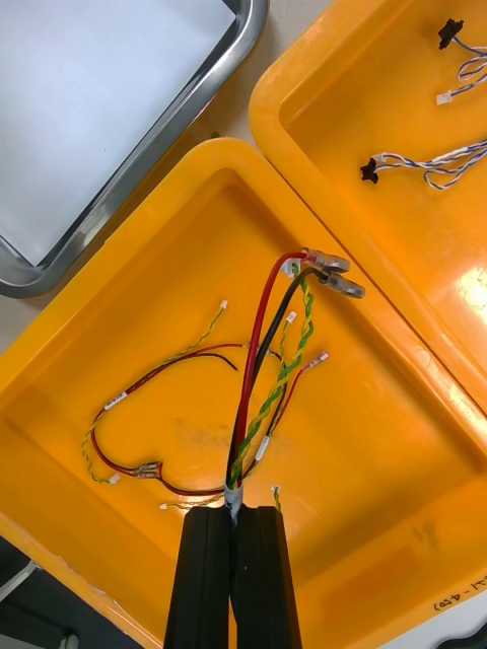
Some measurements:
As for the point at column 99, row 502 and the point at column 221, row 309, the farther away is the point at column 99, row 502.
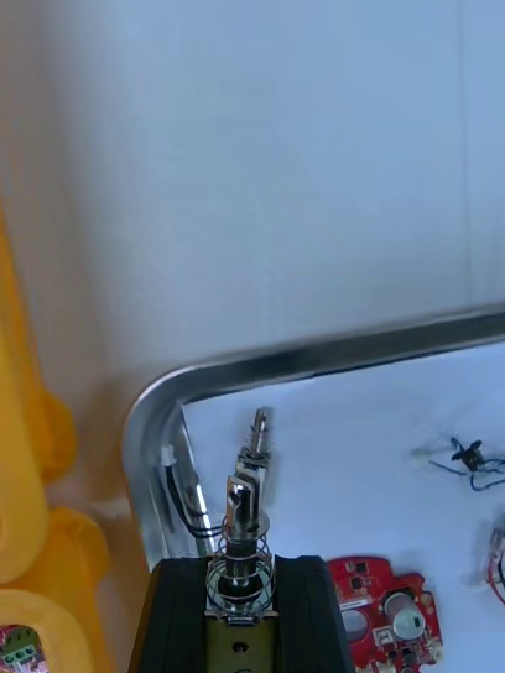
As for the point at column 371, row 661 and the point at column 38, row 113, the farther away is the point at column 371, row 661.
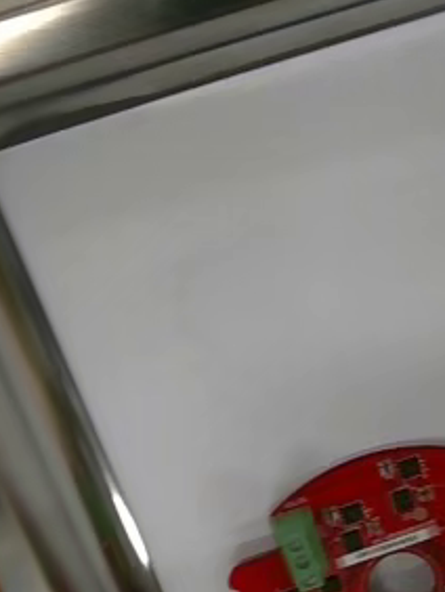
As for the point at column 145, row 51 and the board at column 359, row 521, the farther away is the board at column 359, row 521.
